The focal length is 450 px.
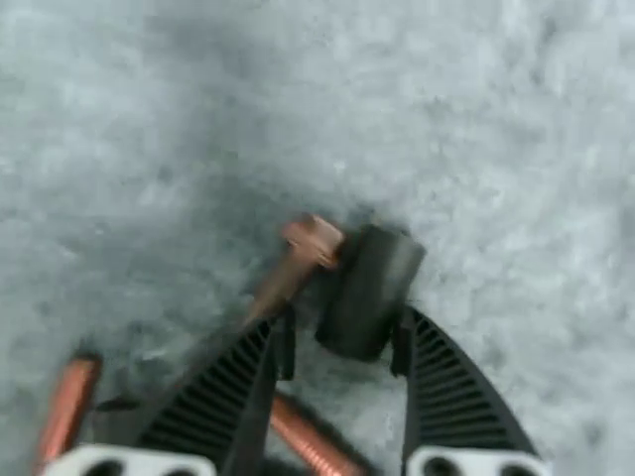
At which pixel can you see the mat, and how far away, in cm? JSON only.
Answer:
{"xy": [515, 119], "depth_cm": 13.1}

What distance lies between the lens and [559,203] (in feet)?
0.41

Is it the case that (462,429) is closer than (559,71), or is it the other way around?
(462,429)

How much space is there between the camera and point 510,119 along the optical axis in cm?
13.1

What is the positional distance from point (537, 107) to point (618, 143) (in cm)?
2.5

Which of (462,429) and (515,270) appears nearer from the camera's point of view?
(462,429)

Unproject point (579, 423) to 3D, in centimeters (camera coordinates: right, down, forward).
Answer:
(6.6, 4.9, 11.8)

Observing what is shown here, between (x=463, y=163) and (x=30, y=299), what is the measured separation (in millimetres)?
138

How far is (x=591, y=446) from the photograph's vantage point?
4.61 inches

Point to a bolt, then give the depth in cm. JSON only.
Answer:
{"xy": [298, 258], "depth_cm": 11.8}

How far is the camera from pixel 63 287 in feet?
0.45

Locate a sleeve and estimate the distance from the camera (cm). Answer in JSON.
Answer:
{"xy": [370, 287], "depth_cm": 11.3}

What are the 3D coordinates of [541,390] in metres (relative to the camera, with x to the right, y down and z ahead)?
(0.057, 0.041, 0.120)

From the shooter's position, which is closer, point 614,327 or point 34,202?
point 614,327

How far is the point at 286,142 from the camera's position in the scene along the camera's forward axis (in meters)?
0.14

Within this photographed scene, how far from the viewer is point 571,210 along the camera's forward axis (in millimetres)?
126

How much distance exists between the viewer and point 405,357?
4.16 inches

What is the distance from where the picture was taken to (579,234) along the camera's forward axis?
125 millimetres

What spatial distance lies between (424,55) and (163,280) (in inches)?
4.11

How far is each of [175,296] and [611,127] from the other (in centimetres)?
13.6
